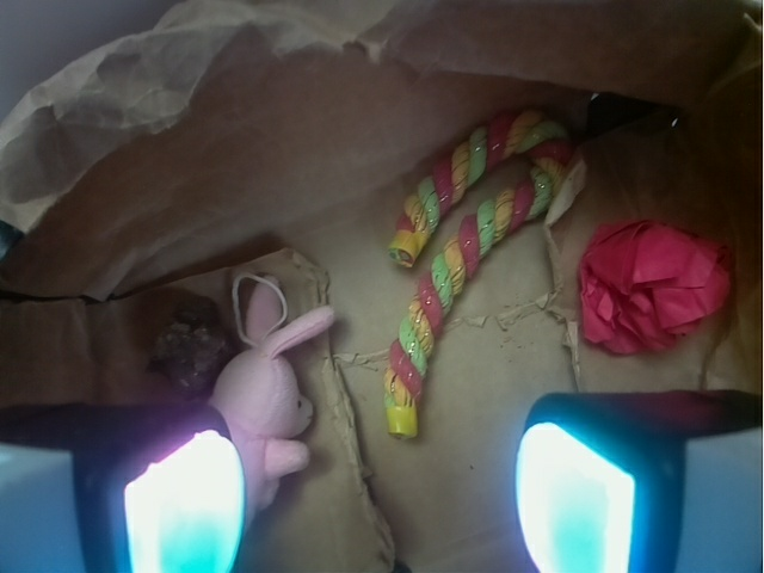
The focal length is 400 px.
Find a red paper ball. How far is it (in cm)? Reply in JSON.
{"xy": [649, 288], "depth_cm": 13.9}
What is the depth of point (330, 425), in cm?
17.9
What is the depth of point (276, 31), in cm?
8.6
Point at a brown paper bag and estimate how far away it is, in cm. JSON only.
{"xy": [239, 131], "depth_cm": 13.3}
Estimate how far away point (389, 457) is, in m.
0.179
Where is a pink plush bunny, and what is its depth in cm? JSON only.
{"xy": [269, 395], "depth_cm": 15.4}
